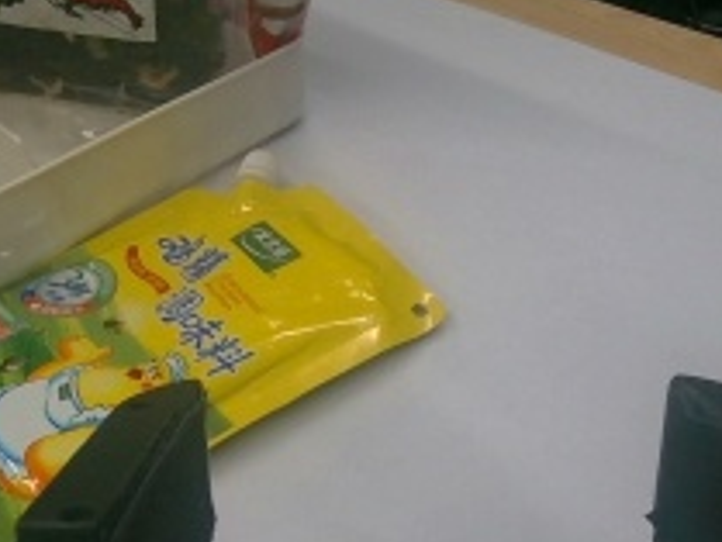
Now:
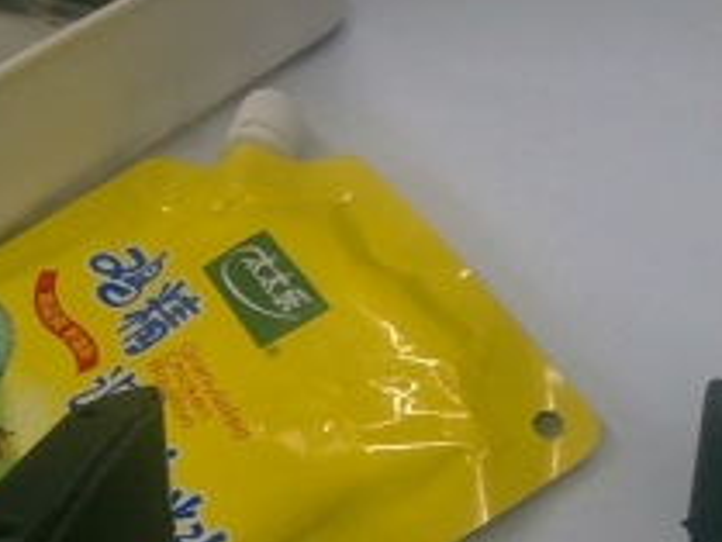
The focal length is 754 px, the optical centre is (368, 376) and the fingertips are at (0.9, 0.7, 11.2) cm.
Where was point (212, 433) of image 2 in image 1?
[242, 310]
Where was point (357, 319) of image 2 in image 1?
[318, 261]
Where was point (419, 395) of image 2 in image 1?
[351, 294]
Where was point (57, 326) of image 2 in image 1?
[141, 273]
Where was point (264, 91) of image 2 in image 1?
[258, 151]
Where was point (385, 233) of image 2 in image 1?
[332, 224]
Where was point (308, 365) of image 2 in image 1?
[292, 280]
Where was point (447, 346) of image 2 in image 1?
[366, 273]
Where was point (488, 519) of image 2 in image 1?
[389, 348]
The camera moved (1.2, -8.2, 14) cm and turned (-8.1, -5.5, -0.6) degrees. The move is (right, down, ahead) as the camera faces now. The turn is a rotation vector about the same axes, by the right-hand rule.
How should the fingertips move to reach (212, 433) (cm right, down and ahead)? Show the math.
Same point in image 1: (242, 310)
Lens distortion: small
Corrected for the turn = (242, 310) rotated by (8.1, 5.5, 0.6) degrees = (315, 201)
Disparity in y = 201 - 433 = -232 px
Pixels from centre = 201 - 376 = -175 px
Depth = (focal length * move down - pixels from centre * move ahead) / disparity = (754 * (-8.2) - (-175) * 14) / (-232) = (-6182.8 - (-2450)) / (-232) = -3732.8 / (-232) = 16.1 cm
Right of the camera = (x - centre x) * depth / focal length = (212 - 368) * 16.1 / 754 = -3.3 cm
Down from the camera = (y - centre y) * depth / focal length = (433 - 376) * 16.1 / 754 = 1.2 cm
Offset = (right, down, depth) - fingertips = (-3.3, 1.2, 16.1) - (0.9, 0.7, 11.2) = (-4.2, 0.5, 4.9) cm
If I closed now, would that point be between the fingertips? no
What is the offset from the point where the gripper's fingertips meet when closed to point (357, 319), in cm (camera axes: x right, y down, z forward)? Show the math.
Same point in image 1: (318, 261)
Lens distortion: small
Corrected for the turn = (318, 261) rotated by (8.1, 5.5, 0.6) degrees = (392, 149)
Disparity in y = 149 - 319 = -170 px
Pixels from centre = 149 - 376 = -227 px
Depth = (focal length * move down - pixels from centre * move ahead) / disparity = (754 * (-8.2) - (-227) * 14) / (-170) = (-6182.8 - (-3178)) / (-170) = -3004.8 / (-170) = 17.7 cm
Right of the camera = (x - centre x) * depth / focal length = (357 - 368) * 17.7 / 754 = -0.3 cm
Down from the camera = (y - centre y) * depth / focal length = (319 - 376) * 17.7 / 754 = -1.3 cm
Offset = (right, down, depth) - fingertips = (-0.3, -1.3, 17.7) - (0.9, 0.7, 11.2) = (-1.2, -2.0, 6.5) cm
If I closed now, would that point be between the fingertips? no
